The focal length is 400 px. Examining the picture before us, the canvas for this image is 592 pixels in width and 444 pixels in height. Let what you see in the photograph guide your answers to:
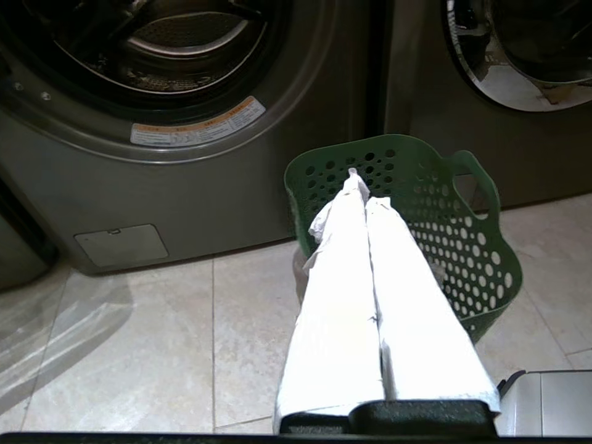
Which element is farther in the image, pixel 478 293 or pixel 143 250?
pixel 143 250

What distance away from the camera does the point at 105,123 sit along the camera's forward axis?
71.6 centimetres

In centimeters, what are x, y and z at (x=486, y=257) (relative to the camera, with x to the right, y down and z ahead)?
(28.9, 5.3, 58.3)

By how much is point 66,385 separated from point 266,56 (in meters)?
0.71

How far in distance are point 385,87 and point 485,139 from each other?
253 millimetres

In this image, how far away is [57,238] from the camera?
85.6cm

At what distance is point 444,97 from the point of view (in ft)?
2.43

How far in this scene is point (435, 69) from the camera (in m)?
0.70

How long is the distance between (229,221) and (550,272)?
2.407 ft

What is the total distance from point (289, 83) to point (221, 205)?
0.29 m

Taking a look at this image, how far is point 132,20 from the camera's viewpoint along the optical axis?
1.06 metres

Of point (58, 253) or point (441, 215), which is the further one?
point (58, 253)

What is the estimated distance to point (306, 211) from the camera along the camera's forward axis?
77.8 cm

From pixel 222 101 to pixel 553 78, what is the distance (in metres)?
0.62

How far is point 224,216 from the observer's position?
0.88 metres

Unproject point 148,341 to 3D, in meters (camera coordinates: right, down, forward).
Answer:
(-0.299, 0.243, 0.829)

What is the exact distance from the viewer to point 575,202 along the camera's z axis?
992mm

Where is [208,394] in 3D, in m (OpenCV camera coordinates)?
(-0.160, 0.318, 0.743)

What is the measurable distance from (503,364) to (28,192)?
94.1 cm

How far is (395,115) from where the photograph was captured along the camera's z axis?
0.78 meters

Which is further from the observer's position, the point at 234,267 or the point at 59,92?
the point at 234,267
